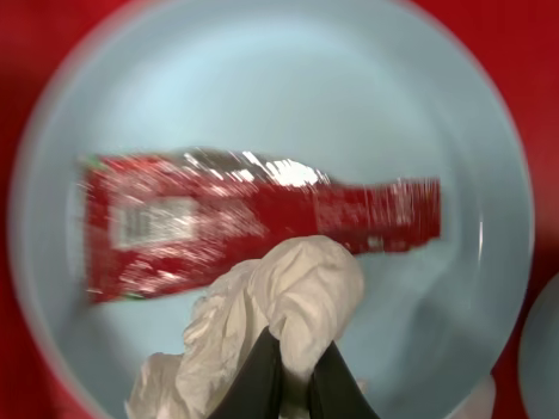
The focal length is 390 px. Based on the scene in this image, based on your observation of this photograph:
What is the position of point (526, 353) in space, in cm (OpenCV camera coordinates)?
(9.7, 5.7, 14.6)

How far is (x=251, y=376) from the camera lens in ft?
0.22

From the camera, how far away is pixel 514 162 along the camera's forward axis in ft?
0.46

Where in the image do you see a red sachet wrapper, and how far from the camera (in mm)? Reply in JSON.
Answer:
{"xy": [251, 220], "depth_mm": 150}

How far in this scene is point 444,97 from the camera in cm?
14.4

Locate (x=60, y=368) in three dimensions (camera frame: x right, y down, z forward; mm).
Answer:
(-79, 58, 143)

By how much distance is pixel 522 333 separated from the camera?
15.3cm

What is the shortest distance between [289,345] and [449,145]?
0.11 meters

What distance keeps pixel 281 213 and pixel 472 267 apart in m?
0.08

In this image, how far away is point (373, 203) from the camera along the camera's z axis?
5.96 inches

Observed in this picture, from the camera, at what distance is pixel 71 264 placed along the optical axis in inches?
5.72

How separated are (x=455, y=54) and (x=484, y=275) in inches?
3.38

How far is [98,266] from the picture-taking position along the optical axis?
0.15 meters

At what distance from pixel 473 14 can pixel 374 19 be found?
5.3cm

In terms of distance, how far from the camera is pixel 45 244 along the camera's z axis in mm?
141

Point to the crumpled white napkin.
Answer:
[288, 290]

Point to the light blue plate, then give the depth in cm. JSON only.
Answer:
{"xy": [395, 112], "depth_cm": 15.1}
